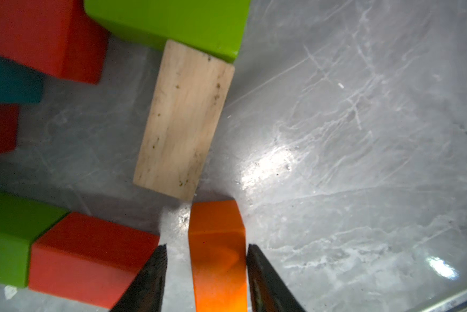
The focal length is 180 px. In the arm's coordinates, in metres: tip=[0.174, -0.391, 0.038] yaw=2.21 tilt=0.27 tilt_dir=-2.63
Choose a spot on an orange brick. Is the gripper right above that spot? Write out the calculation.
Orange brick: pixel (217, 255)
Where the gripper would land: (213, 253)
Error right in the image ≈ 0.002 m
Error up in the image ≈ 0.004 m
Image right, in the arm's axes = (cos(yaw), sin(yaw)) = (cos(2.21), sin(2.21)) = (-0.597, 0.803)
Image up, in the arm's axes = (-sin(yaw), cos(yaw)) = (-0.803, -0.597)
Move = error right · image right + error up · image up = 0.002 · (-0.597, 0.803) + 0.004 · (-0.803, -0.597) = (-0.004, -0.001) m
New position = tip + move = (0.174, -0.391) + (-0.004, -0.001) = (0.170, -0.392) m
Distance to move = √((-0.004)² + (-0.001)²) = 0.004 m
Lined up (within 0.02 m)? 0.004 < 0.02, so yes
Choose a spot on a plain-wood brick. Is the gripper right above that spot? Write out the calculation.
Plain-wood brick: pixel (184, 121)
Where the gripper would land: (213, 253)
Error right in the image ≈ -0.012 m
Error up in the image ≈ 0.065 m
Image right, in the arm's axes = (cos(yaw), sin(yaw)) = (cos(2.21), sin(2.21)) = (-0.597, 0.803)
Image up, in the arm's axes = (-sin(yaw), cos(yaw)) = (-0.803, -0.597)
Move = error right · image right + error up · image up = -0.012 · (-0.597, 0.803) + 0.065 · (-0.803, -0.597) = (-0.045, -0.048) m
New position = tip + move = (0.174, -0.391) + (-0.045, -0.048) = (0.129, -0.439) m
Distance to move = √((-0.045)² + (-0.048)²) = 0.066 m
Lined up (within 0.02 m)? 0.066 ≥ 0.02, so no
